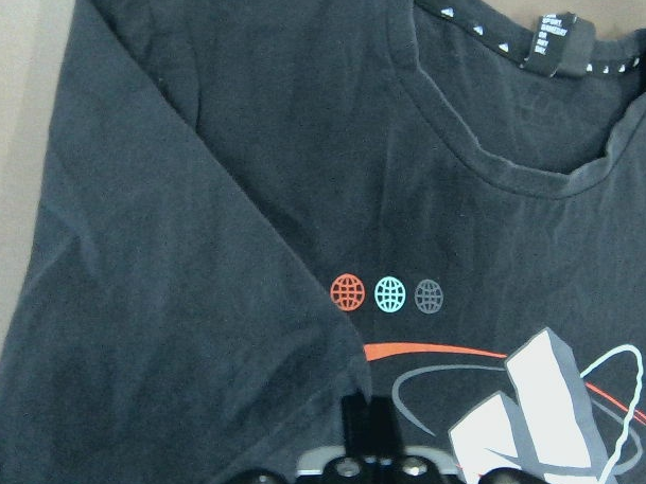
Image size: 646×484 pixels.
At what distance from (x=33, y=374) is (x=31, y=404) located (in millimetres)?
10

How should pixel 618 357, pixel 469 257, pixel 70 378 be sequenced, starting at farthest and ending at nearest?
pixel 618 357, pixel 469 257, pixel 70 378

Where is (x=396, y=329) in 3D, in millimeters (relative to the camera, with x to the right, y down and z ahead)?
(35, 42, 235)

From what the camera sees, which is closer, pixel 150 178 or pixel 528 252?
pixel 150 178

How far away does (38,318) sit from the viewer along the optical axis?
0.182m

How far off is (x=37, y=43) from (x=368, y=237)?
166mm

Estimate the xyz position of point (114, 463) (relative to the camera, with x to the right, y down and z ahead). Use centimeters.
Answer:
(-7.8, 8.3, 18.3)

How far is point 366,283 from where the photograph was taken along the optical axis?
234 mm

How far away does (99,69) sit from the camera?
20.2 centimetres

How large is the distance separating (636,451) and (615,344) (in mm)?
63

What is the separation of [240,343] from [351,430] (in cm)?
7.7

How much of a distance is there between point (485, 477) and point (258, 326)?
10.9cm

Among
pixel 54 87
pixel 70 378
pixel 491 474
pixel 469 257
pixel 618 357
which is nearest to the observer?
pixel 491 474

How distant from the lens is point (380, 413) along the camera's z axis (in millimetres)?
135

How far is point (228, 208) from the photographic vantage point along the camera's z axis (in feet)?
0.673

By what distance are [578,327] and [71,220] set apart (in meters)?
0.262

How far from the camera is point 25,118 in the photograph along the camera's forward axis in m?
0.202

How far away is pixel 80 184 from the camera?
0.632 feet

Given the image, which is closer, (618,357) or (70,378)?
(70,378)

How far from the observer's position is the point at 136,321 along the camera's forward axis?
189mm

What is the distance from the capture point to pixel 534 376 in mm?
260

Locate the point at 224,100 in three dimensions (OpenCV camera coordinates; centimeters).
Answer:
(-4.5, -6.6, 22.9)
